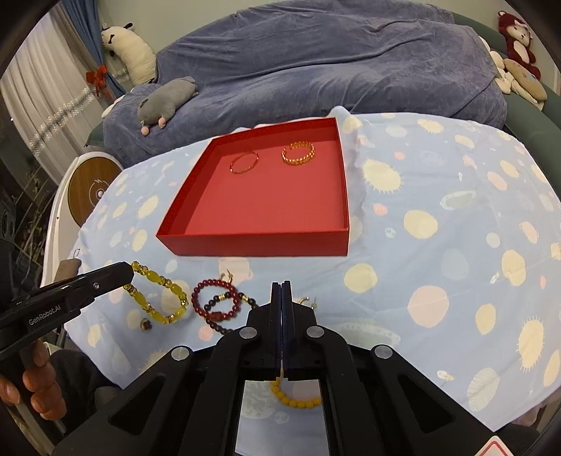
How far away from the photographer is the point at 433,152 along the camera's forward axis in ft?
0.963

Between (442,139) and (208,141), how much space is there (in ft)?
1.772

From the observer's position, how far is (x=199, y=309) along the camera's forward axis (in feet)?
0.751

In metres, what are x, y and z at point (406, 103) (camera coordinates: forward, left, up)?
(0.656, -0.506, 0.539)

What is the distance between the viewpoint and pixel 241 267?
0.840ft

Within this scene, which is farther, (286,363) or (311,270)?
(311,270)

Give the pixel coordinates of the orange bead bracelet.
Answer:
(298, 400)

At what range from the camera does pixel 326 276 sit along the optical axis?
225 millimetres

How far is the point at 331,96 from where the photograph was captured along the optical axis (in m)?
0.720

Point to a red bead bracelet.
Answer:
[214,298]

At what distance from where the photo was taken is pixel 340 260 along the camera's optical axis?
0.758ft

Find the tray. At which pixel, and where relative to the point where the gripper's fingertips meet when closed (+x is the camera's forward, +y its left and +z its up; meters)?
(252, 243), offset (0.104, 0.032, 0.028)

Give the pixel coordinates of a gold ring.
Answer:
(145, 324)

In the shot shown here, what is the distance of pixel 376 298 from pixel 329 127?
0.289 m

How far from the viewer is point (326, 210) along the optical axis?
274mm

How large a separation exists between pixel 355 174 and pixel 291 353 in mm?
273

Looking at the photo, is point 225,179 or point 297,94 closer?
point 225,179

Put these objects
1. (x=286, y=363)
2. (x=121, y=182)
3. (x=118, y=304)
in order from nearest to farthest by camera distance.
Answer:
(x=286, y=363) → (x=118, y=304) → (x=121, y=182)

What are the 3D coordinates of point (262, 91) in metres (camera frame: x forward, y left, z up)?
(0.791, 0.083, 0.624)

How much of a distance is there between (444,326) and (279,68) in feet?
4.257

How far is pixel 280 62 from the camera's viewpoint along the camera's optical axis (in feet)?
3.048
